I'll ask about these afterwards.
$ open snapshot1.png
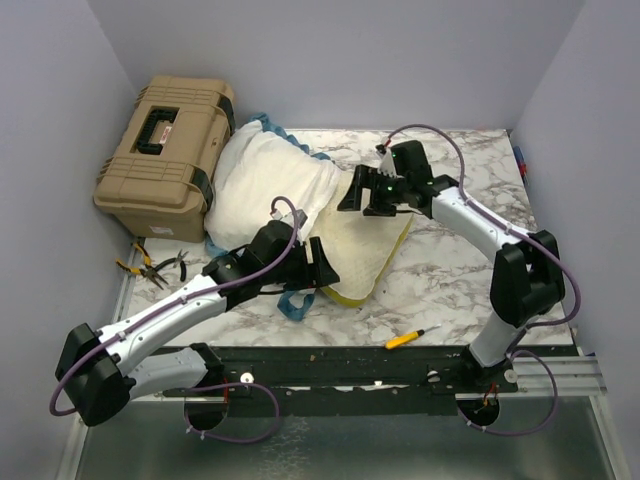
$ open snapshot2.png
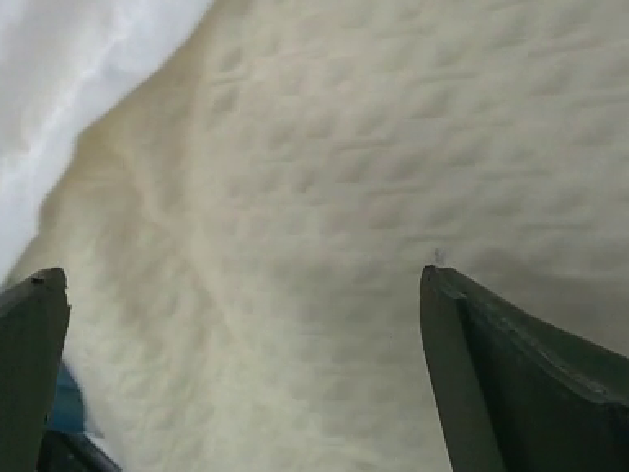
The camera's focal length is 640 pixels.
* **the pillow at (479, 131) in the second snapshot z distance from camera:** 6.2 in.
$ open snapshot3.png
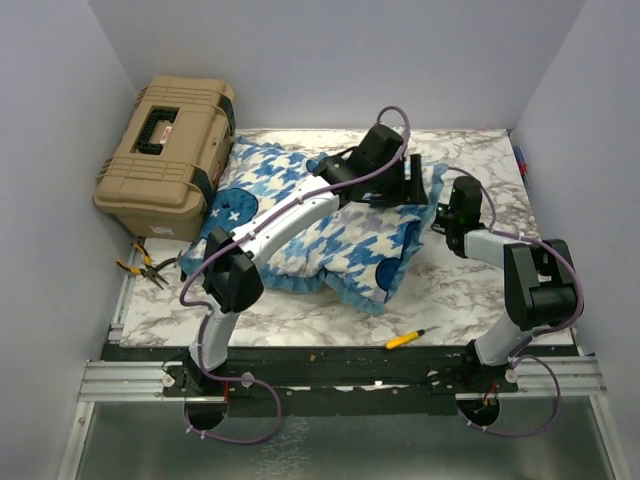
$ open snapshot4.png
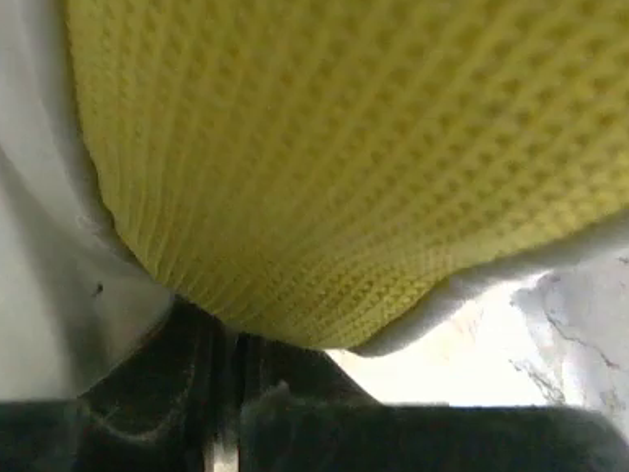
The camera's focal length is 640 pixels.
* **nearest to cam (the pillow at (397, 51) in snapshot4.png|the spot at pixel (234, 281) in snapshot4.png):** The pillow at (397, 51) in snapshot4.png.
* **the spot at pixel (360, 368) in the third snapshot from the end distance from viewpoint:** 7.6 in.
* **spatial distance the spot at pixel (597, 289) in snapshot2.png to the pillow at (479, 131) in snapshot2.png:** 1.8 in.
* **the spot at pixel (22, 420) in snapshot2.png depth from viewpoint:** 4.6 in.
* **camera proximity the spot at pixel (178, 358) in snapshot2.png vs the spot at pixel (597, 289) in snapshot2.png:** The spot at pixel (597, 289) in snapshot2.png.
